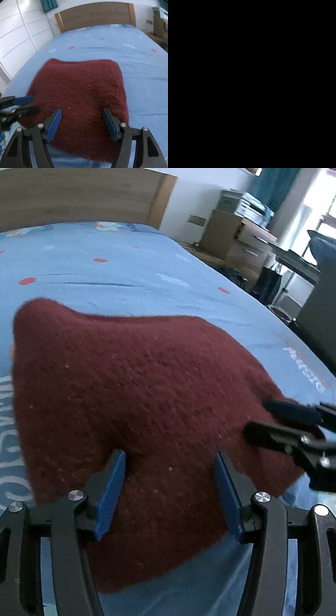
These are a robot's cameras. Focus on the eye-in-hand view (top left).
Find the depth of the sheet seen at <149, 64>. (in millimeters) The depth of the sheet seen at <149, 64> is 234 mm.
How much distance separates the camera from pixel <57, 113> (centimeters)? From the viewpoint of this photo, pixel <57, 113> is 9.6 cm away.
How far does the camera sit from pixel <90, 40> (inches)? Seen from the camera, pixel <90, 40> lies at a depth of 20.5 in.
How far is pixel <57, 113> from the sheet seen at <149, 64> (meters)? The estimated distance from the sheet seen at <149, 64> to pixel <57, 113> is 0.350 m.
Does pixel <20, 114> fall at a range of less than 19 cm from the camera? yes
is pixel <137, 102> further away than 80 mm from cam yes
